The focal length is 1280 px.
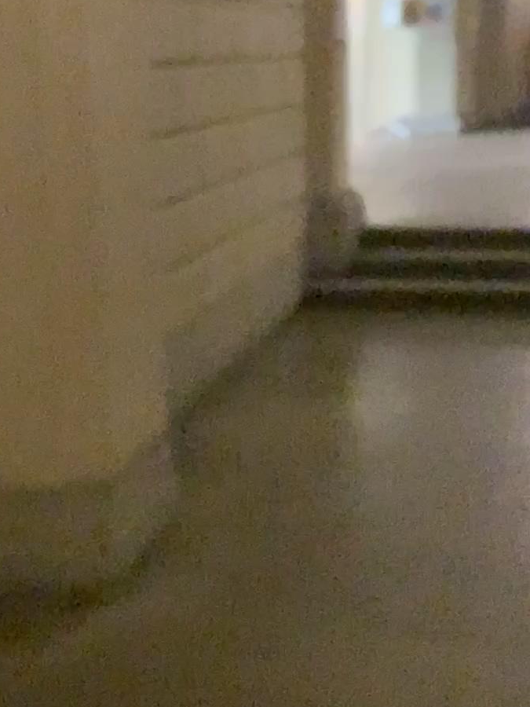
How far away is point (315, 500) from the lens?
170 inches

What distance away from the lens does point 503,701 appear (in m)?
3.00

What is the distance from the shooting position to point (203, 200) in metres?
4.50

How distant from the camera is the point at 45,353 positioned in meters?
3.44

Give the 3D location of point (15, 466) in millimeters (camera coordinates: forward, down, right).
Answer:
(3457, 306, -681)

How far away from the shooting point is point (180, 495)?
4273 mm

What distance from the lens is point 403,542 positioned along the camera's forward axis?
3964 millimetres

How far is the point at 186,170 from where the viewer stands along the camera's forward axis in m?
4.18

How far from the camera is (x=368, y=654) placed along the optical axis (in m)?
3.23

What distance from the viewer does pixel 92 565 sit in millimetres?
3558
